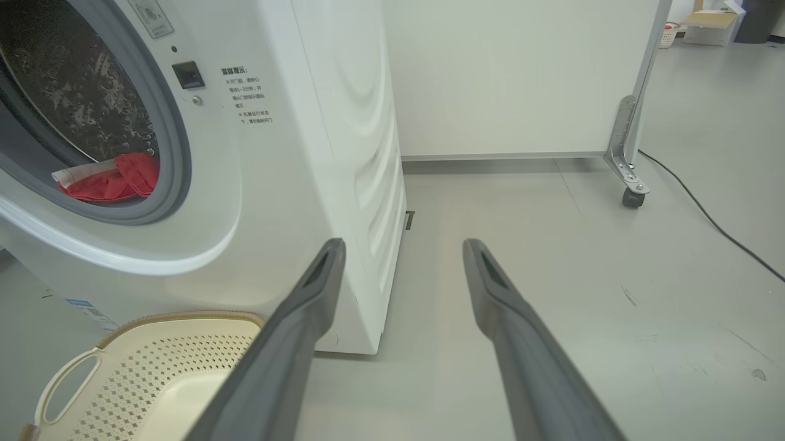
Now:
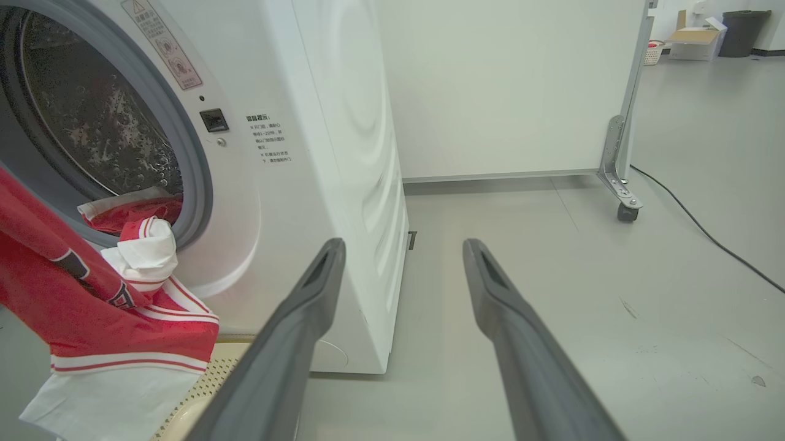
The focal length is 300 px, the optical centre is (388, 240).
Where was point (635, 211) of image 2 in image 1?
[641, 196]
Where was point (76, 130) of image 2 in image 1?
[56, 92]
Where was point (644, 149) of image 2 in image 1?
[653, 133]
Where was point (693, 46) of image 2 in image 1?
[709, 29]
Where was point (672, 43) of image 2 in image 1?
[687, 26]
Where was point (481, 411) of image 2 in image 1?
[472, 396]
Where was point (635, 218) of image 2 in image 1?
[640, 204]
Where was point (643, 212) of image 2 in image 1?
[649, 198]
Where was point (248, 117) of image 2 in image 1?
[223, 70]
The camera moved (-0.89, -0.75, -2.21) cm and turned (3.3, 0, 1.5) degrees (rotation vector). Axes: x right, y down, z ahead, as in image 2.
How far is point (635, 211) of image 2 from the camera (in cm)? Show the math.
Match in image 1: (641, 196)
Lens distortion: too large to triangulate
Estimated depth ≈ 70.8 cm
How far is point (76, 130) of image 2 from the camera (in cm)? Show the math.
Match in image 1: (56, 92)
Lens distortion: too large to triangulate
Estimated depth ≈ 43.4 cm
